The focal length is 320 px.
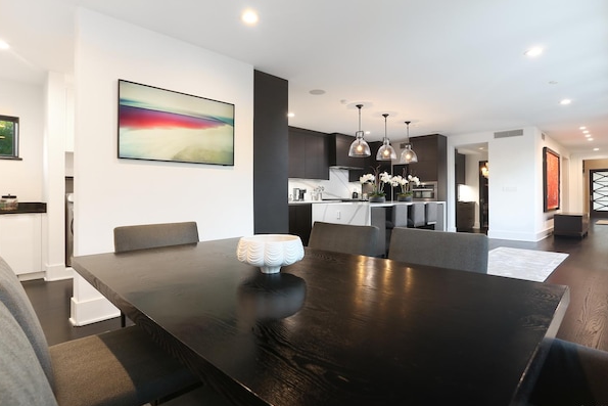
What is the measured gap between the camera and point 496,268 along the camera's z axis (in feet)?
14.4

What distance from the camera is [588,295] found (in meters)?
3.24

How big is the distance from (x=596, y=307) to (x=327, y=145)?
567 cm

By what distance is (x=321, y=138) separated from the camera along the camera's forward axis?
24.8 ft

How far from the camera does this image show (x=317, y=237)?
2.01 meters

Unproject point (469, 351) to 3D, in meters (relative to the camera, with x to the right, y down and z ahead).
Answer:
(0.31, 0.28, 0.62)

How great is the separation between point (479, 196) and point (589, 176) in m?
7.37

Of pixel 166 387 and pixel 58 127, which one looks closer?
pixel 166 387

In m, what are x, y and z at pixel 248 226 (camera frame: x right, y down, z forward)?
(-0.61, 0.26, 3.56)

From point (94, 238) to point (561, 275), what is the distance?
199 inches

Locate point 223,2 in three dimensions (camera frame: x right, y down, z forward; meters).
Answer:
(-0.61, -1.51, 2.42)

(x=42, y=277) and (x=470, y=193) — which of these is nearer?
(x=42, y=277)

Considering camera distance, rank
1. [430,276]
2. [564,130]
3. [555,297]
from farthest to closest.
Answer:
1. [564,130]
2. [430,276]
3. [555,297]

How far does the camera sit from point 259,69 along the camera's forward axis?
367 centimetres

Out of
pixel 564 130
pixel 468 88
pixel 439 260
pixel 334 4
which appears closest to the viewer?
pixel 439 260

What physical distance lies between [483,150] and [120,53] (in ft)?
31.8

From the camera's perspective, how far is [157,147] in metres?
2.86

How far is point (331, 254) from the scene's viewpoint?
1.60 metres

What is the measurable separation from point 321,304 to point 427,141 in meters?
7.84

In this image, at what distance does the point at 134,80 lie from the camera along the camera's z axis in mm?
2734

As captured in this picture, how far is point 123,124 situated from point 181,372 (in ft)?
7.57

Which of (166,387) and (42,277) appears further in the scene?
(42,277)

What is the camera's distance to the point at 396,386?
50cm
